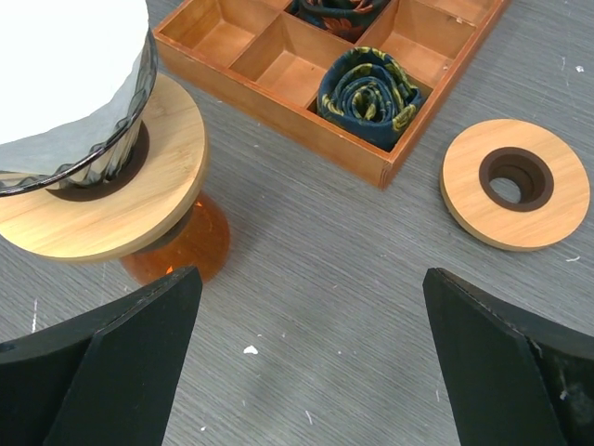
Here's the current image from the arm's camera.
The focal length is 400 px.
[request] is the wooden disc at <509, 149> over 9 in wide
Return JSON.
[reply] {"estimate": false}
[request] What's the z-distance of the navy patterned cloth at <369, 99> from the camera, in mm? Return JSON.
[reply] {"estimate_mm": 355}
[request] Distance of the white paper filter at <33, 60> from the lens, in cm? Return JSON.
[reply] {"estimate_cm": 14.1}
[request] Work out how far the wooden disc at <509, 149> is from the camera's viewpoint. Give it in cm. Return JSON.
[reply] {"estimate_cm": 34.1}
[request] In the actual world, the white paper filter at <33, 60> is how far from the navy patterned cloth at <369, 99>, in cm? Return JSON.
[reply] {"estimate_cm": 26.5}
